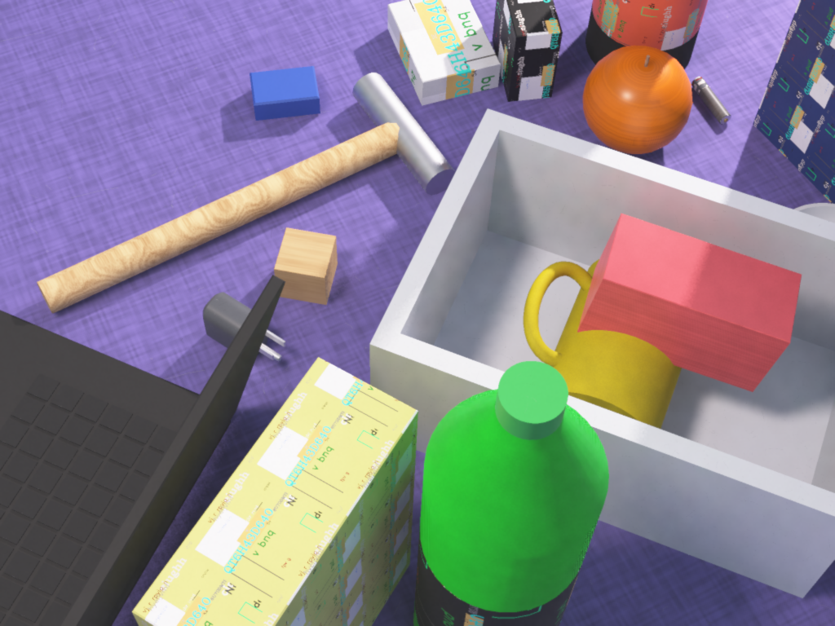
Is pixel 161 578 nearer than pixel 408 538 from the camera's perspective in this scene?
Yes

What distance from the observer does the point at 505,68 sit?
3.397ft

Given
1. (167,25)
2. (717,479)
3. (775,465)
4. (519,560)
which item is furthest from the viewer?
(167,25)

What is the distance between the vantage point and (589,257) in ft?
3.116

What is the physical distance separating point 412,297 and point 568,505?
24.3cm

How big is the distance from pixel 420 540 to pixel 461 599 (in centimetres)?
3.8

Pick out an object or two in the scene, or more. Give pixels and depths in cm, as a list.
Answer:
- cube (307,265): 91.3 cm
- bottle (508,504): 58.3 cm

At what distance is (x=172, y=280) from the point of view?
94.6 centimetres

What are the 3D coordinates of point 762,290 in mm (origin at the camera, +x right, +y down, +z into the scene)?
(214, -14, 807)

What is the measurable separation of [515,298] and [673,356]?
0.145 metres

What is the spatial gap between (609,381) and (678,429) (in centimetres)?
10.2

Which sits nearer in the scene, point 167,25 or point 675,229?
point 675,229

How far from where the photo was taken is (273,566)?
0.609m

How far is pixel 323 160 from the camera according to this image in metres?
0.975

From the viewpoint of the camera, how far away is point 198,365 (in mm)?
910

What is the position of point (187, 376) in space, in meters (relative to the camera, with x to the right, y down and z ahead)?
(-0.160, 0.044, 0.905)

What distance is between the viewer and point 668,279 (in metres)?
0.801

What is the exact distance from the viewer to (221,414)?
0.769m
